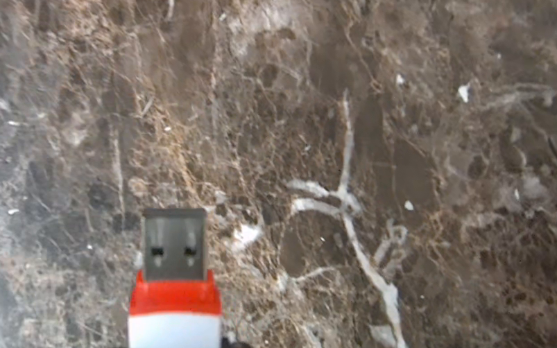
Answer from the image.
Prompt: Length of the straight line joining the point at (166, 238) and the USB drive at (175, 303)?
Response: 0.5in

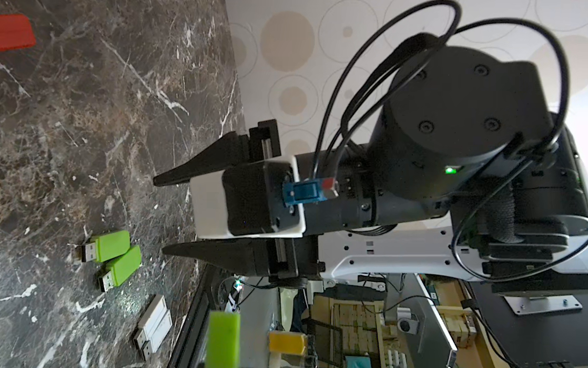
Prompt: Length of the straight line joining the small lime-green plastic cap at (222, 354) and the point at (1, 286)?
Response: 6.4in

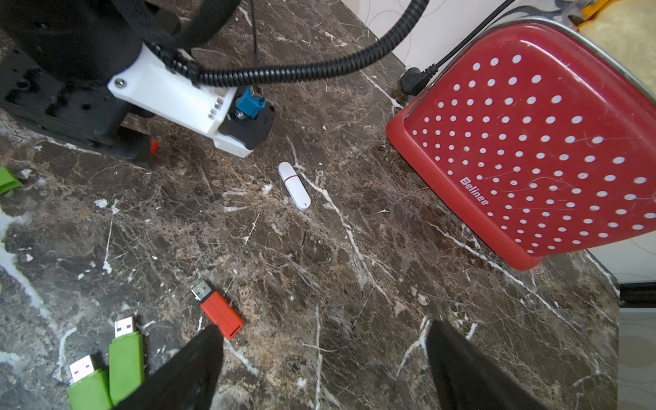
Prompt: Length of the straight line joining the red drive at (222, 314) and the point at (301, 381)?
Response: 3.6in

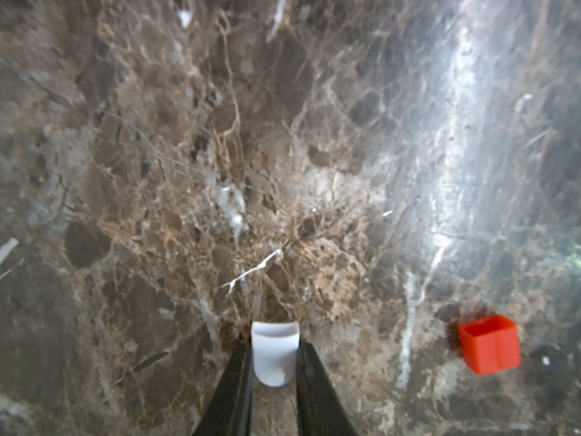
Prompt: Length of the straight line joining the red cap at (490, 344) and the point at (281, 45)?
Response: 4.8in

